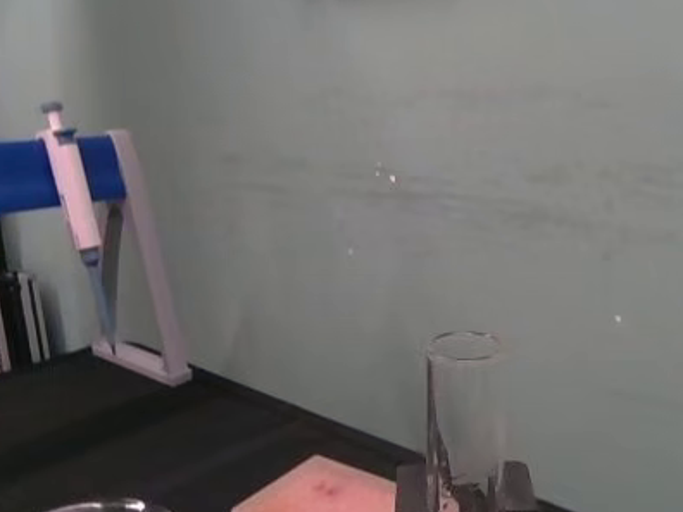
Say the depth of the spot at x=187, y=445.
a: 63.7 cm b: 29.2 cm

a

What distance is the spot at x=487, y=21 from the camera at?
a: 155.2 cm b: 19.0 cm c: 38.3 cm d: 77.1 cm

d

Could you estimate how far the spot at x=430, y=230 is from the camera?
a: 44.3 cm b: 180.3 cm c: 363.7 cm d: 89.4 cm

d

